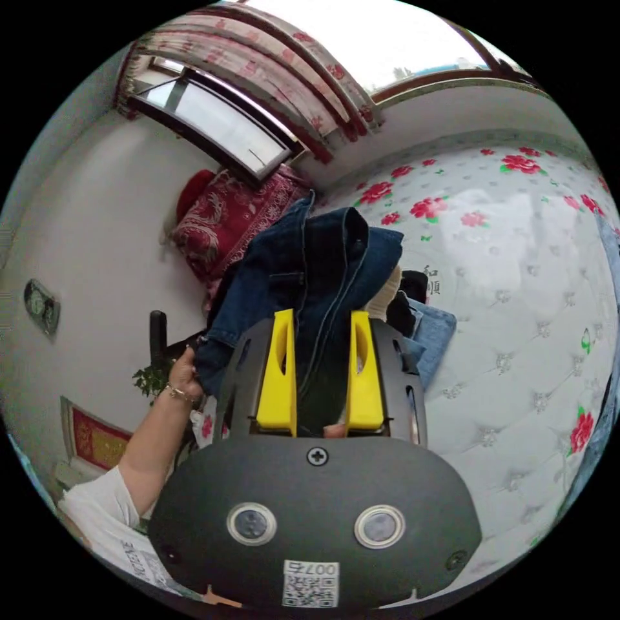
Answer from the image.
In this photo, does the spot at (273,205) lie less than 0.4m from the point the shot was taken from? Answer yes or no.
no
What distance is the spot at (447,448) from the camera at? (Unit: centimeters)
23.9cm
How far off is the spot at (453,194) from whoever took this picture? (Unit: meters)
0.476m
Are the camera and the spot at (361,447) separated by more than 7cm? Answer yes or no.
no
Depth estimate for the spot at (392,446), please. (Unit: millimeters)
46mm
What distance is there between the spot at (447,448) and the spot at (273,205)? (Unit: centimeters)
140.7cm
